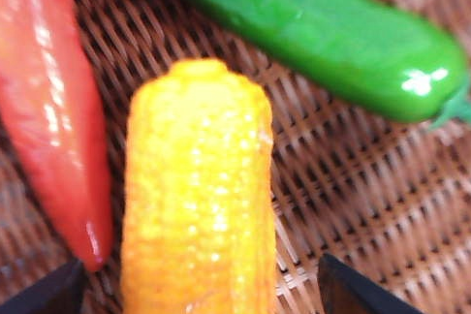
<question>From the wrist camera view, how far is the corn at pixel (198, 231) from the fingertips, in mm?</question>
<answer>Measured at the fingertips, my distance to the corn at pixel (198, 231) is 13 millimeters.</answer>
